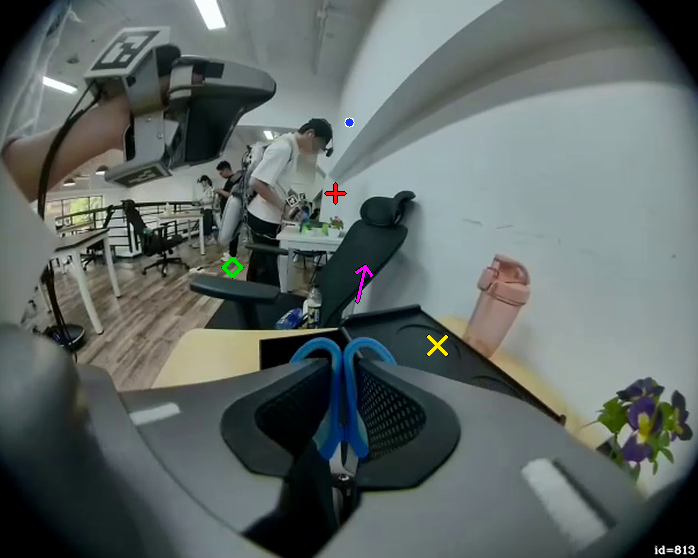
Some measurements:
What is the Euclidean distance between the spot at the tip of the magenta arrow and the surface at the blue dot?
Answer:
about 1281 millimetres
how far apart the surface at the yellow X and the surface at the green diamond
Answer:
about 2500 millimetres
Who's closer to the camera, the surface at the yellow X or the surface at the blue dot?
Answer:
the surface at the yellow X
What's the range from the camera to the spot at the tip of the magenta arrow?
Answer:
about 587 millimetres
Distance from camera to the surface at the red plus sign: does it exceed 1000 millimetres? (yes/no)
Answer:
yes
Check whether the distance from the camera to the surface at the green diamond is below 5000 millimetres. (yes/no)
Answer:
yes
